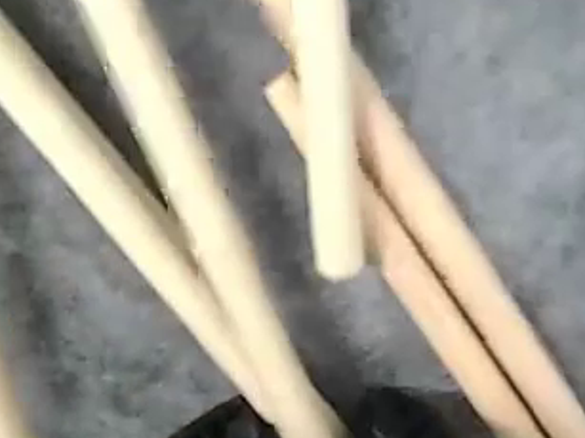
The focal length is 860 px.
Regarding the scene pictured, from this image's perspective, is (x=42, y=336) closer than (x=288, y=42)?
No

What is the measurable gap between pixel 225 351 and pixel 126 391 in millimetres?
23

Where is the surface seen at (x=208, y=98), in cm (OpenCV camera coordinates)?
(-1.1, -1.6, 11.9)

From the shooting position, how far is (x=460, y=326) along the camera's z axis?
0.120 m

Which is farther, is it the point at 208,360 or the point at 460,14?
the point at 208,360

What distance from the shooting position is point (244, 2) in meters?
0.114

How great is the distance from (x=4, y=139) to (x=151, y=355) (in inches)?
1.49

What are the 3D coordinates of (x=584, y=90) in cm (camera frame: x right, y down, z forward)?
(3.6, -1.6, 10.6)

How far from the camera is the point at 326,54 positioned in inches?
4.04

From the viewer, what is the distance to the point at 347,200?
0.109 meters

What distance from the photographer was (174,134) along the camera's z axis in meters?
0.109

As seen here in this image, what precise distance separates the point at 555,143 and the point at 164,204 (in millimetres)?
54

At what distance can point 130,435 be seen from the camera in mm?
140

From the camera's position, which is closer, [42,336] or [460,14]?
[460,14]

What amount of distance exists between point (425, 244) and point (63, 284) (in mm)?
55

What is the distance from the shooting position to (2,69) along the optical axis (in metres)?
0.112

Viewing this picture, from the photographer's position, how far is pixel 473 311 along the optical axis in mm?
118

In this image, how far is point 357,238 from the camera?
0.367 feet

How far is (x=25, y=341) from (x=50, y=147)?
0.037 metres

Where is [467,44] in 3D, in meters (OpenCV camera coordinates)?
(0.022, -0.022, 0.107)

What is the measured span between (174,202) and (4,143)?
28 mm
